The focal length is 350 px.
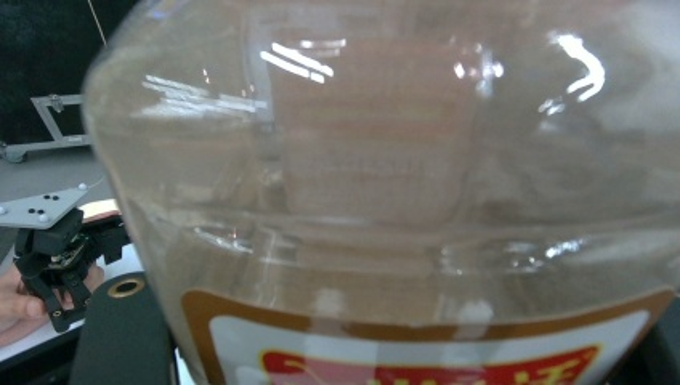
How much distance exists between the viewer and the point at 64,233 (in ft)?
1.02

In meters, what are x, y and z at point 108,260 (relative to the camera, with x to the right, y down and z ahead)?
(-0.249, 0.073, 0.373)

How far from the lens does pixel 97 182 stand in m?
1.59

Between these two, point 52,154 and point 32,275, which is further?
point 52,154

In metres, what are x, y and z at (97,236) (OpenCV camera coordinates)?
(-0.252, 0.045, 0.360)

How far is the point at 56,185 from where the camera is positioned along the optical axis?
1.56m

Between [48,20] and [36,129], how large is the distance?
524 mm

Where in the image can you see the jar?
(417, 193)

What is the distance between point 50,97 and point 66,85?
0.306ft

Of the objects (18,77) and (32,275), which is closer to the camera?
(32,275)

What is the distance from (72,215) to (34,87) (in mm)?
1635

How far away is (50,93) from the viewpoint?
1512 millimetres

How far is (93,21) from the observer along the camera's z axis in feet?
4.54

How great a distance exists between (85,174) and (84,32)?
626mm

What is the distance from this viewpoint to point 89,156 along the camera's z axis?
1.74 m

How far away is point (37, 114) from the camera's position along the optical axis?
155.4 cm

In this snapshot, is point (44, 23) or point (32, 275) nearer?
point (32, 275)

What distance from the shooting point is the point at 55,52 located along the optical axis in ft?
4.65
